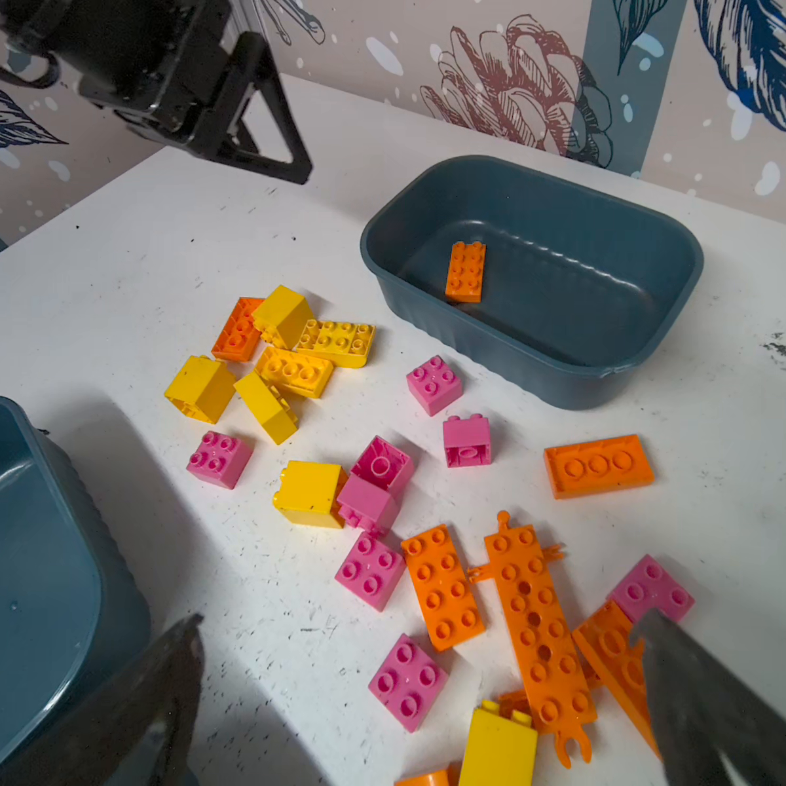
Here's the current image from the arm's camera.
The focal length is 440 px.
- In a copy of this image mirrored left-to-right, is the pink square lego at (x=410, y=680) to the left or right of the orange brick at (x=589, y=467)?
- Right
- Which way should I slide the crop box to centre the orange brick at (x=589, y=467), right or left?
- Right
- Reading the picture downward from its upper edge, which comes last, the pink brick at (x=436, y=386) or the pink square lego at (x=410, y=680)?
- The pink square lego
